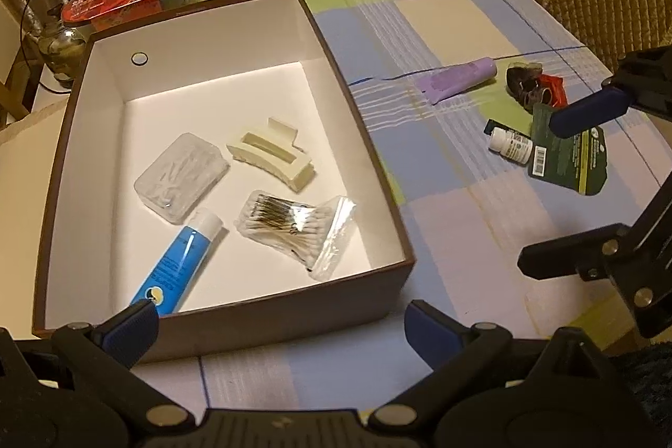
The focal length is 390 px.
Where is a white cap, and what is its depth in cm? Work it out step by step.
Pixel: (204, 220)
Opposite edges: (193, 214), (219, 232)
Size in pixels = √((219 − 193)² + (232 − 214)²) = 32 px
True size ≈ 2.8 cm
Distance = focal length × true size ÷ size in pixels = 390 × 2.8 ÷ 32 = 34.1 cm
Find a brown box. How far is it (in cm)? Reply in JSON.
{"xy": [232, 61], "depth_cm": 45.8}
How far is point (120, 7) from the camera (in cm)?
45.1
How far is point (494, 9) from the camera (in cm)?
52.1
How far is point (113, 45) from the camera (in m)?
0.40
